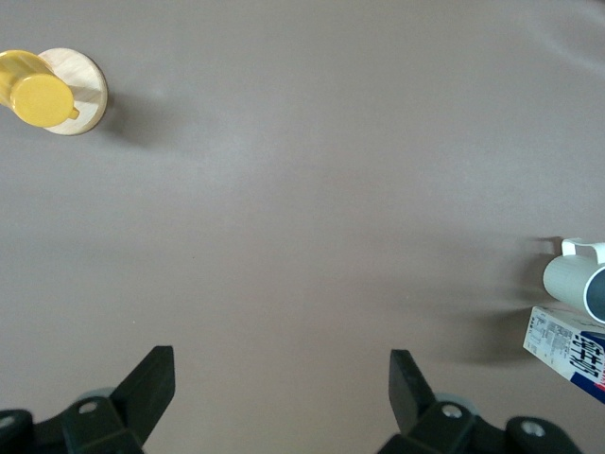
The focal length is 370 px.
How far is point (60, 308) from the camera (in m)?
0.62
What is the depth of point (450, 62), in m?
0.55
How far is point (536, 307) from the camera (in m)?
0.58
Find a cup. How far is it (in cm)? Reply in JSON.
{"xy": [574, 276], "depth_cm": 51.4}
